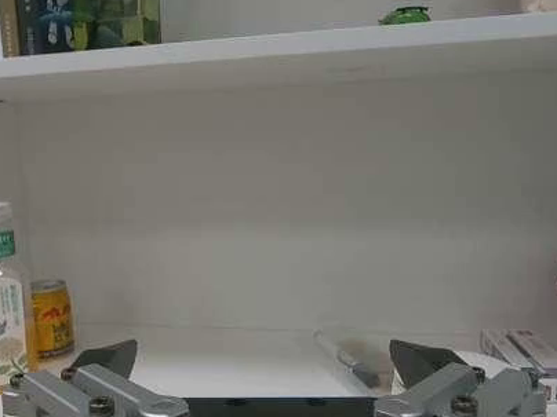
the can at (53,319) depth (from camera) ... 628 millimetres
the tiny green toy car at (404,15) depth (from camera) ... 485 millimetres
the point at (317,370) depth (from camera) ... 601 millimetres
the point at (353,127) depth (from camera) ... 685 millimetres
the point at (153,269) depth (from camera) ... 745 millimetres
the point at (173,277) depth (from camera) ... 743 millimetres
